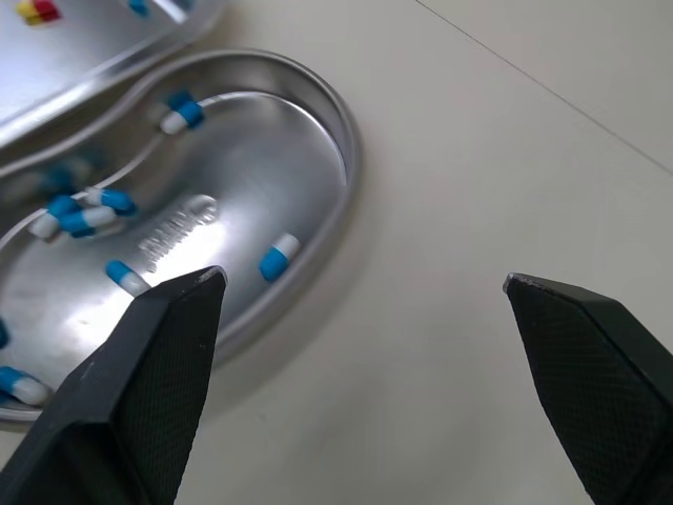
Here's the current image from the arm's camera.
- the spot at pixel <56, 276> camera distance: 16.2 cm
- the spot at pixel <620, 156> camera distance: 18.9 cm
- the spot at pixel <113, 270> camera distance: 16.3 cm
- the spot at pixel <43, 23> camera distance: 22.7 cm
- the spot at pixel <261, 260> camera distance: 16.4 cm
- the spot at pixel <156, 471> camera distance: 6.2 cm
- distance from camera to the spot at pixel <611, 370>: 6.5 cm
